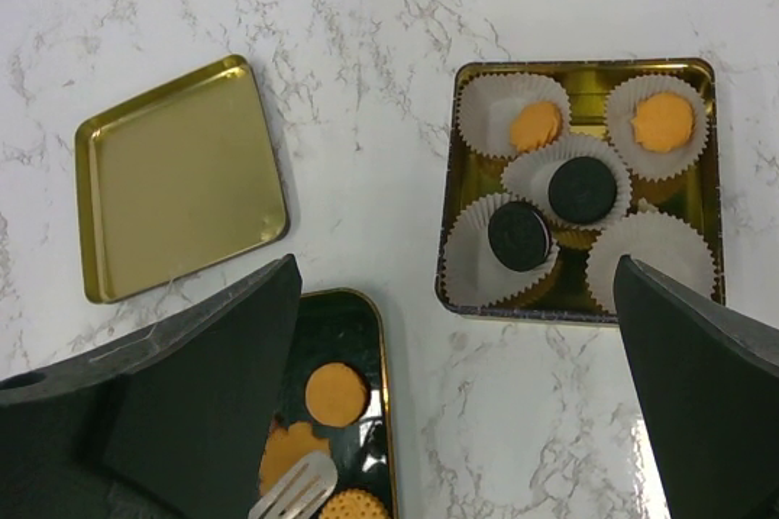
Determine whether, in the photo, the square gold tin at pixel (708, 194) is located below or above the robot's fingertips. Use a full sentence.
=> The square gold tin at pixel (708, 194) appears above the robot's fingertips in the photo.
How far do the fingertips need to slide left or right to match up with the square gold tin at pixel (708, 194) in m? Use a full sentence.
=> For the fingers to line up with the square gold tin, the hand should shift 0.159 metres right.
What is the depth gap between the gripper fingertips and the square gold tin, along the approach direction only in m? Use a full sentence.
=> Counting only the direction the gripper points, the square gold tin is ahead of the jaw tips by 0.149 metres.
